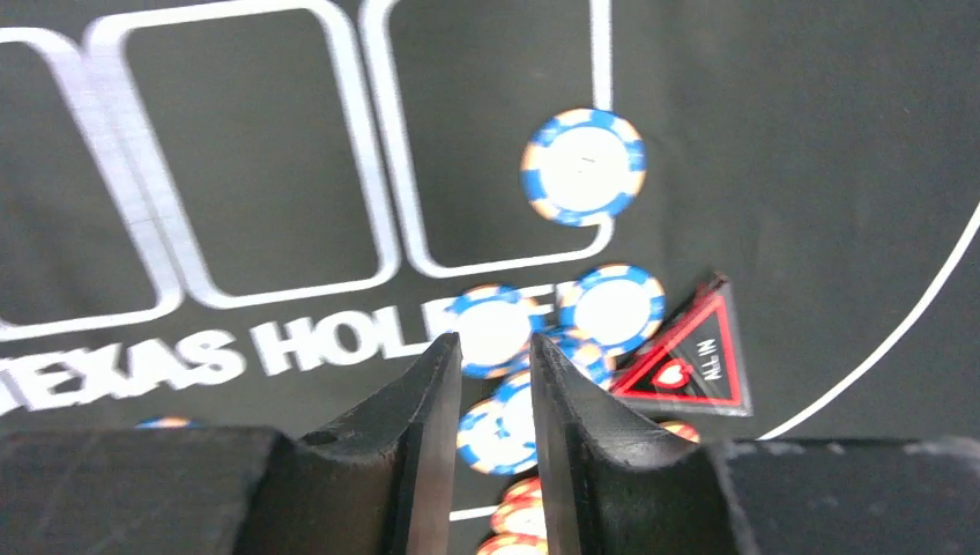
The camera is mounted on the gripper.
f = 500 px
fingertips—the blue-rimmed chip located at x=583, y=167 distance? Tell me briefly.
The distance separating the blue-rimmed chip located at x=583, y=167 from the fingertips is 7.5 centimeters.
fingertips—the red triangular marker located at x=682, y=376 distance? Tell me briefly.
The distance separating the red triangular marker located at x=682, y=376 from the fingertips is 9.7 centimeters.
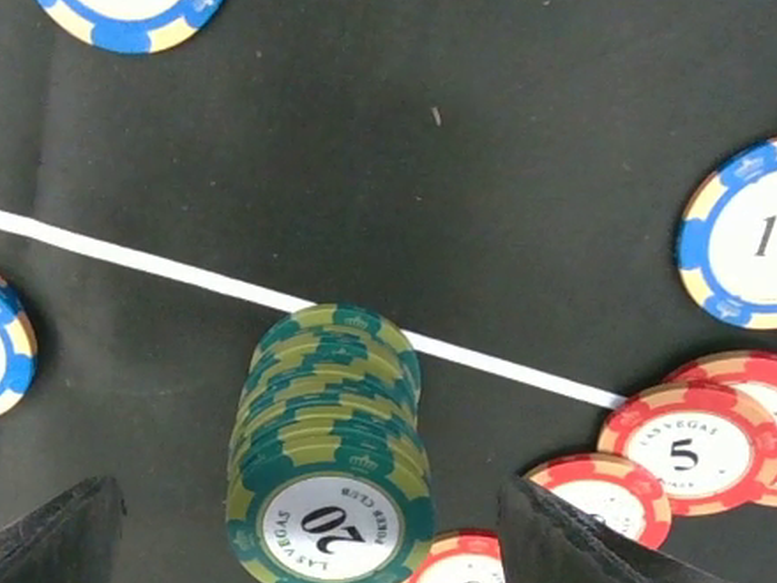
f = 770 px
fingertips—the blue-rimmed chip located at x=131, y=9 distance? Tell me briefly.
The distance separating the blue-rimmed chip located at x=131, y=9 from the fingertips is 10.2 centimeters.
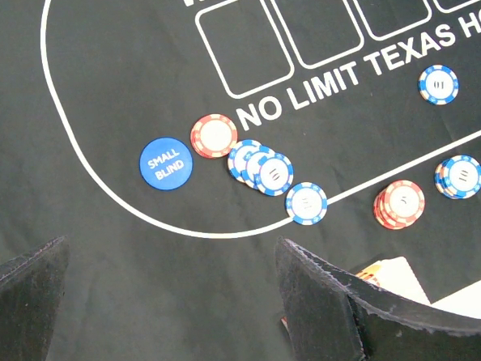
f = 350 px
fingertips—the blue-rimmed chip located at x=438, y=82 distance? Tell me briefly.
The distance separating the blue-rimmed chip located at x=438, y=82 from the fingertips is 34.6 centimeters.
